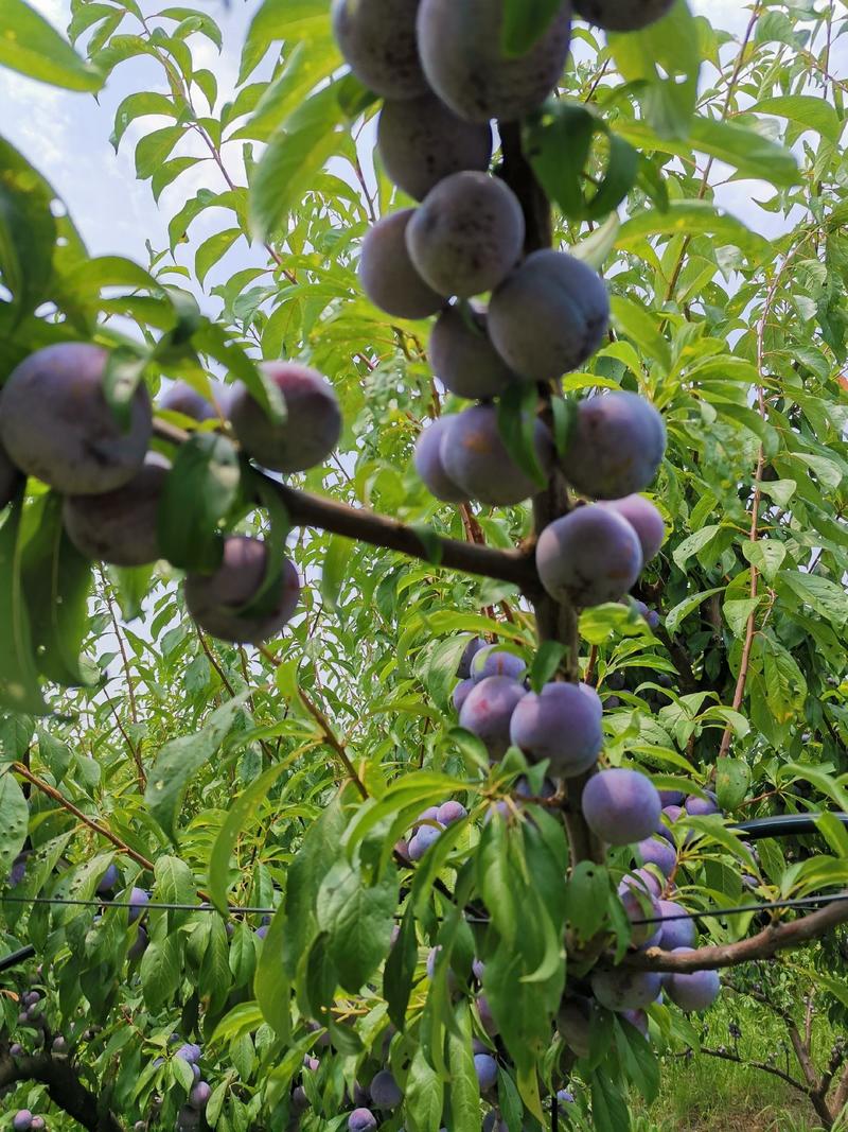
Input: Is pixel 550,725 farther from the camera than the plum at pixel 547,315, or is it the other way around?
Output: pixel 550,725
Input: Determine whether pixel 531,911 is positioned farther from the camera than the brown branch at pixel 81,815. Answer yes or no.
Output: no
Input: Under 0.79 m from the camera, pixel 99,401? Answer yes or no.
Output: yes
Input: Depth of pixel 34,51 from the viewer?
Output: 0.465 m
